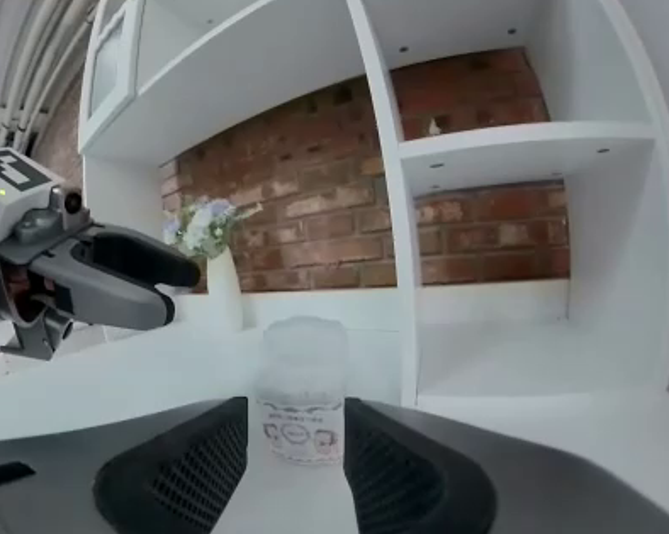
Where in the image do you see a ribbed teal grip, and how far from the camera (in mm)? Can't see any ribbed teal grip.
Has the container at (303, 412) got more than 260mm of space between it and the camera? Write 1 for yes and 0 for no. 0
